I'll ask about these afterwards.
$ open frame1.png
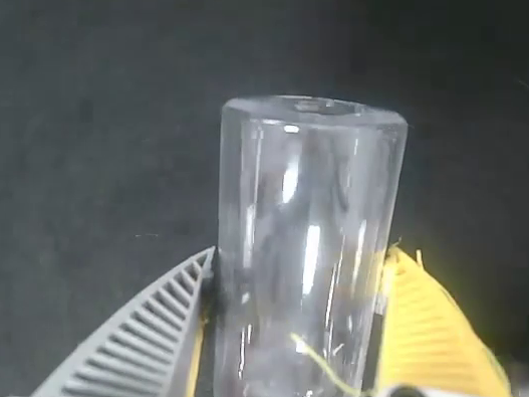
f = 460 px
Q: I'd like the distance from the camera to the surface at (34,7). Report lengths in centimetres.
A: 18.7
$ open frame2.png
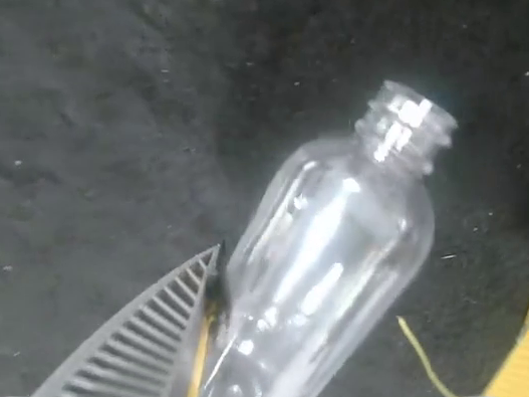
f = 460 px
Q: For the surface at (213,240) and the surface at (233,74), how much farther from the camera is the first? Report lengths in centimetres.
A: 2.1
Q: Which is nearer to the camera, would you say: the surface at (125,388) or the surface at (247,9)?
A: surface at (125,388)
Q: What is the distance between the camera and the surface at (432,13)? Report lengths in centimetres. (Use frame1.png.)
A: 17.9
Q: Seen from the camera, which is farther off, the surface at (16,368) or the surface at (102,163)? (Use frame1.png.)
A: surface at (16,368)
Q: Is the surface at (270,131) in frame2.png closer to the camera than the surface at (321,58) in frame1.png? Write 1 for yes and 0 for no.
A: 1
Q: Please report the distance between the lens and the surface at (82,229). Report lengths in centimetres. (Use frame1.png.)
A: 21.5
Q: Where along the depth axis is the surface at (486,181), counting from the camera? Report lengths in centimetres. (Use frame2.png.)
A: 13.2
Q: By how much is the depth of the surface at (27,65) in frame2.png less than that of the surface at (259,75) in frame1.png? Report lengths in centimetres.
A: 4.1
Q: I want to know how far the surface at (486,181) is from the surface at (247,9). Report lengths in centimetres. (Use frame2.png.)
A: 8.5
